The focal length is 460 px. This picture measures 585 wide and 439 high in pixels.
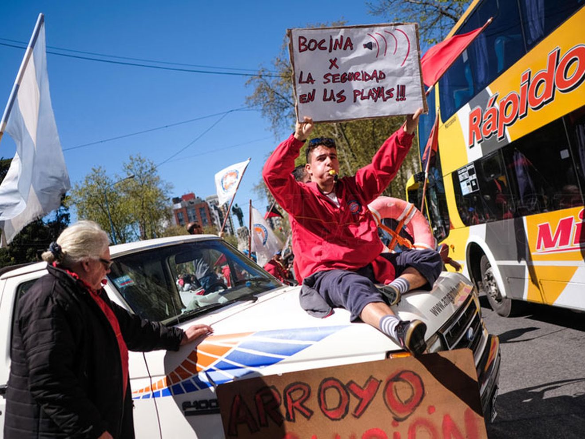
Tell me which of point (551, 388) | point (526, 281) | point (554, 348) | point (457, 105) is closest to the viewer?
point (551, 388)

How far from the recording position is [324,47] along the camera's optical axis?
352 cm

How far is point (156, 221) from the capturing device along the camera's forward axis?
146 feet

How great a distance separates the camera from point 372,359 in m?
2.36

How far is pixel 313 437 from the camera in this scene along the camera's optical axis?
2.27 m

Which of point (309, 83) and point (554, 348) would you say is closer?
point (309, 83)

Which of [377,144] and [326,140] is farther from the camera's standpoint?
[377,144]

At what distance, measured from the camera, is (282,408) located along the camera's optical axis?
7.55 feet

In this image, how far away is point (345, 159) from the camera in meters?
27.7

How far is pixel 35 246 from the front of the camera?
4100mm

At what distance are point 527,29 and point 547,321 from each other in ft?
13.9

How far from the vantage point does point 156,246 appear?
347cm

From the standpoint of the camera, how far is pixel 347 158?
27326mm

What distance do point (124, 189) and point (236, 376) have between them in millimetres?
42825

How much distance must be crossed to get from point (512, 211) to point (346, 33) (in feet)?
14.1

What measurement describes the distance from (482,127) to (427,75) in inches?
47.8

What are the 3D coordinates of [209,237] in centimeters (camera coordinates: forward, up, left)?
(409, -17, 74)

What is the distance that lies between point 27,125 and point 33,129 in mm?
79

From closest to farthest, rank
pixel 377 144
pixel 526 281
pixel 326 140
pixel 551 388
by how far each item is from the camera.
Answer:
pixel 326 140 < pixel 551 388 < pixel 526 281 < pixel 377 144

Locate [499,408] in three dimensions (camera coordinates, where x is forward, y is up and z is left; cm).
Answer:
(388, -159, -175)

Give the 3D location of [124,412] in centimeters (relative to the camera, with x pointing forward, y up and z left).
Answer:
(241, -103, 89)

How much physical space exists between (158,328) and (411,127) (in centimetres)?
226
